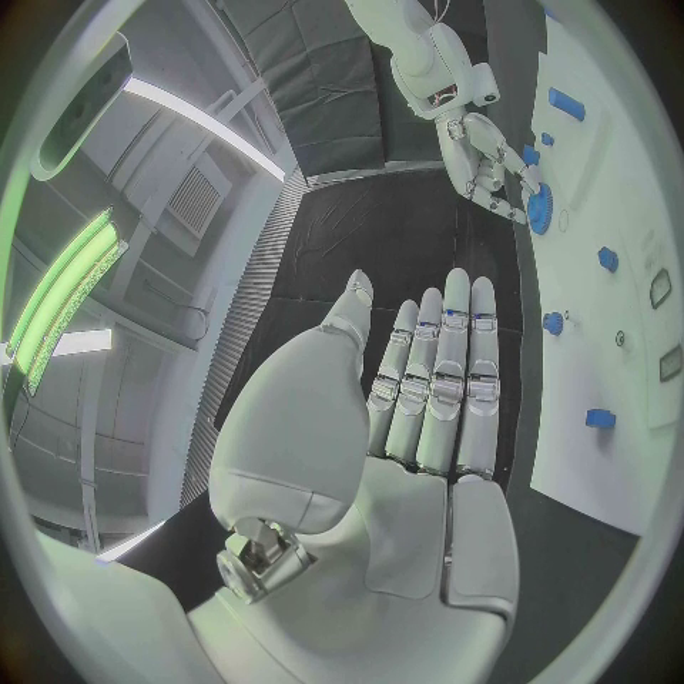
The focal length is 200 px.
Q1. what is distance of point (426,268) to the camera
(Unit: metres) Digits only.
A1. 0.742

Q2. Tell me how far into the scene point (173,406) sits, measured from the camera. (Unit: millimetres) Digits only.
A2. 1421

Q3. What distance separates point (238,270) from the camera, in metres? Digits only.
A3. 1.480

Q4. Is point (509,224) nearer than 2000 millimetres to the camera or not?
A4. yes

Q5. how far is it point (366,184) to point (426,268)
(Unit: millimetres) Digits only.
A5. 644

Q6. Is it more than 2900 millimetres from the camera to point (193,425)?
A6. no

